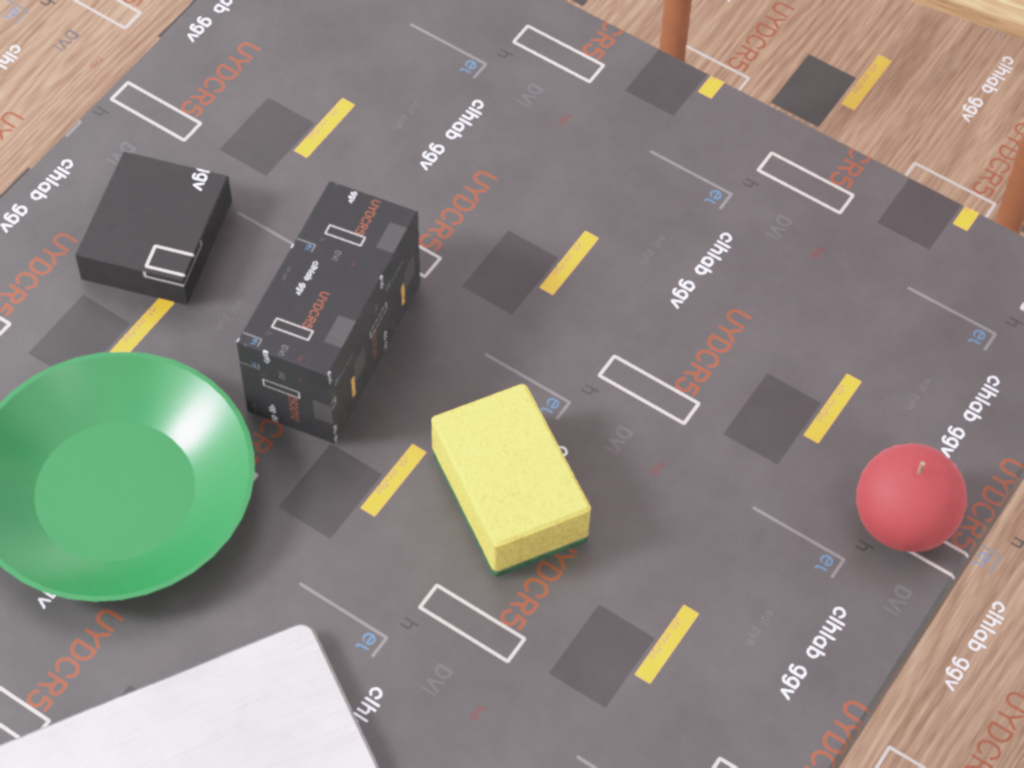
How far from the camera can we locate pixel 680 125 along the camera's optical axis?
1468 mm

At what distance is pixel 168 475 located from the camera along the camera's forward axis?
1322 millimetres

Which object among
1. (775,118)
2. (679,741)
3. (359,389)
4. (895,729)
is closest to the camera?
(679,741)

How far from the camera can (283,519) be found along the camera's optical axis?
1.313 m

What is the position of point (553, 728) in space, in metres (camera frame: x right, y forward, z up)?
(0.022, 1.247, -0.185)

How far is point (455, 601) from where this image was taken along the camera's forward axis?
1.287m

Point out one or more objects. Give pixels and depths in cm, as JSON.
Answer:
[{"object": "plate", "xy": [118, 475], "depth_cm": 132.2}]

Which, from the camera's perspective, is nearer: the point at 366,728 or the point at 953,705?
the point at 366,728

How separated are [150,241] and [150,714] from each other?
30.0 centimetres

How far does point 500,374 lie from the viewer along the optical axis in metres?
1.366

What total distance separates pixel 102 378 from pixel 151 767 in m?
0.243

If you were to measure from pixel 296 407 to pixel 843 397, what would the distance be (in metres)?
0.320

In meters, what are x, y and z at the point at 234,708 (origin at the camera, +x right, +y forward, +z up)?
(-0.148, 1.237, -0.173)

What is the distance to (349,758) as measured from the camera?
4.013 ft

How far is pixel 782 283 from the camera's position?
140.4 centimetres

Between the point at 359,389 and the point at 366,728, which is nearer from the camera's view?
the point at 366,728

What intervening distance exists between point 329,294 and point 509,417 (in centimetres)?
12.3

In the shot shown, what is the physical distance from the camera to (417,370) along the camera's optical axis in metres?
1.367
